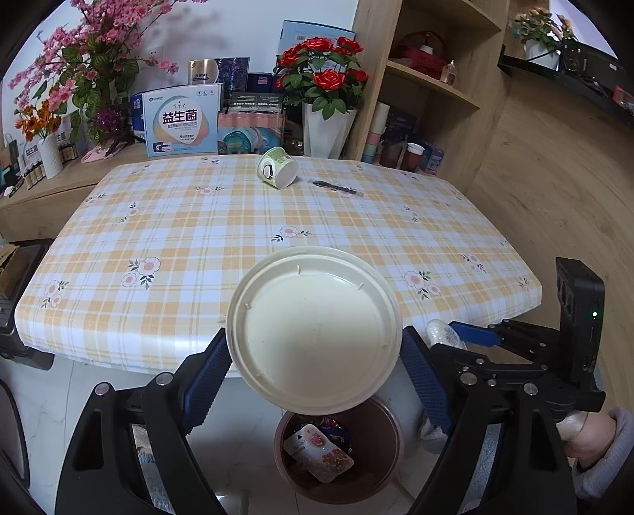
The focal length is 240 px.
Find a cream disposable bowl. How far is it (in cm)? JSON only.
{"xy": [315, 331], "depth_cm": 12.5}
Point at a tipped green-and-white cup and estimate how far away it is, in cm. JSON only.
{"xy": [277, 172], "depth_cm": 46.4}
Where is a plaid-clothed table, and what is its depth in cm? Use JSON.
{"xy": [238, 222], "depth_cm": 40.9}
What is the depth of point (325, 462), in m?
0.450
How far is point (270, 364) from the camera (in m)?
0.113
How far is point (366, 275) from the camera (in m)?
0.133
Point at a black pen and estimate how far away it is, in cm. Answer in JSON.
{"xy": [336, 187], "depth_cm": 55.9}
